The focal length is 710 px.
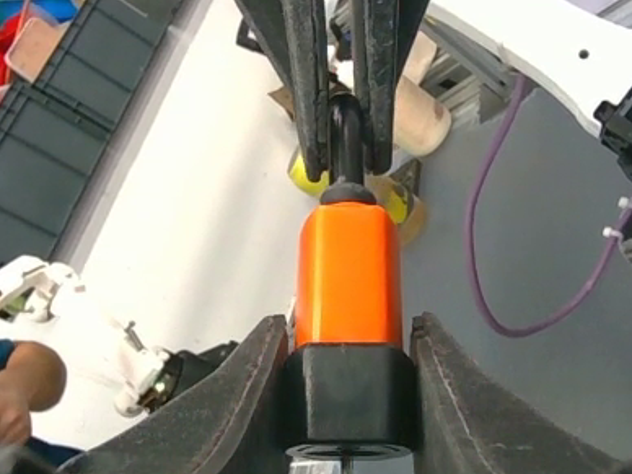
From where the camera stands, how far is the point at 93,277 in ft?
7.281

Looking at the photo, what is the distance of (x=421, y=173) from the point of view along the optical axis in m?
0.922

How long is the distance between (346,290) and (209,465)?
0.179 feet

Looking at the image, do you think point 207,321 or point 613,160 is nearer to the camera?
point 613,160

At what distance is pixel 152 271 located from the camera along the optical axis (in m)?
2.332

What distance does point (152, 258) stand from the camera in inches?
92.33

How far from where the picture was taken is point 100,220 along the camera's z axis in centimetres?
228.7

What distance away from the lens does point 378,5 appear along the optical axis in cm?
14.2

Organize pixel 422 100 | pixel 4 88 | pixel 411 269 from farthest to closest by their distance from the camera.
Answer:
1. pixel 4 88
2. pixel 422 100
3. pixel 411 269

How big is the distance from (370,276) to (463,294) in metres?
0.620

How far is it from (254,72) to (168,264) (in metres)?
0.916

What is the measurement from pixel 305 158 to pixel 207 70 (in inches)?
105.23

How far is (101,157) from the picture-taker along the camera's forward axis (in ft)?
7.695

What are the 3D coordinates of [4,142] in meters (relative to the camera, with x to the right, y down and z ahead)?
(-0.937, -0.285, 2.179)

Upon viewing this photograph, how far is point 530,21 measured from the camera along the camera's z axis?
459 millimetres

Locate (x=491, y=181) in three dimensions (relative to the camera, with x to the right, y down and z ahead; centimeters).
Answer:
(19.7, -6.2, 78.1)

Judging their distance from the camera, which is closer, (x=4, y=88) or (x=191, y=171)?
(x=4, y=88)

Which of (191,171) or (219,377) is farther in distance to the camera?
(191,171)

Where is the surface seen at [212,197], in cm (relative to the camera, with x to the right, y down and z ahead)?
(-36.5, -13.9, 254.7)

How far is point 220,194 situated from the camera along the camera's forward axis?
2.567 m

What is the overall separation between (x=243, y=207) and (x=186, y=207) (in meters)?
0.225

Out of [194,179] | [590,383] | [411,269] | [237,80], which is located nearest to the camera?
[590,383]
